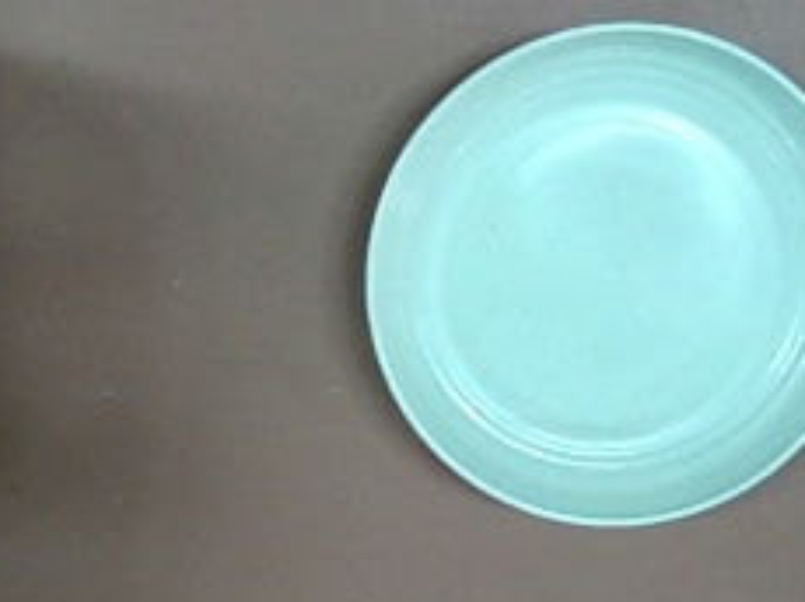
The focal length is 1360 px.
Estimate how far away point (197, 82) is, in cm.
53.5
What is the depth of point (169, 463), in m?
0.56
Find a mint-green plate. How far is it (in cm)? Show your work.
Pixel: (621, 236)
Edge pixels: (621, 26), (621, 523)
Size in pixels = 523 - 26 = 497 px
True size: about 19.7 cm
Depth = focal length * true size / size in pixels = 1360 * 19.7 / 497 = 53.9 cm
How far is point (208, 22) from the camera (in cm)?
53.1
